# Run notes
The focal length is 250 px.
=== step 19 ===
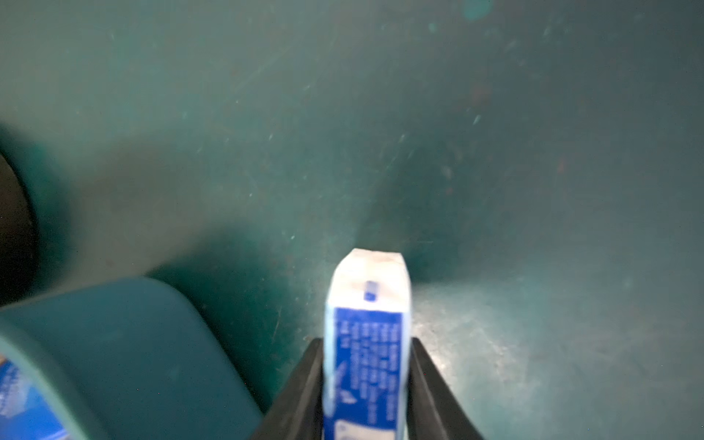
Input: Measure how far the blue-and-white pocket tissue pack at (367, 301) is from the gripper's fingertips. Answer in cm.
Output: 3.4 centimeters
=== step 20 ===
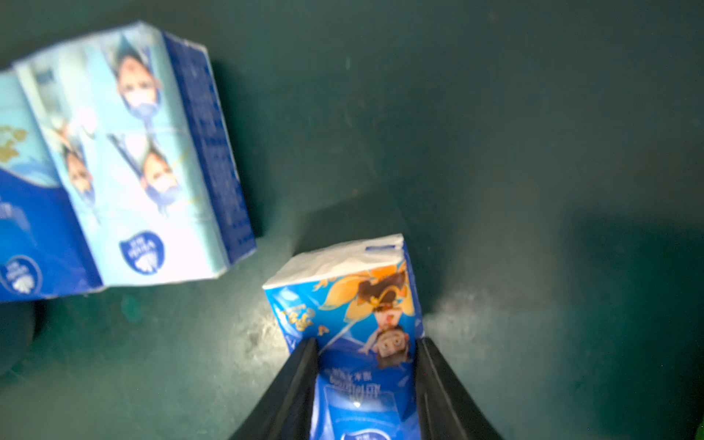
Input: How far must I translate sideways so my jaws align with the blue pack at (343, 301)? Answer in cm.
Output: left by 0.4 centimeters
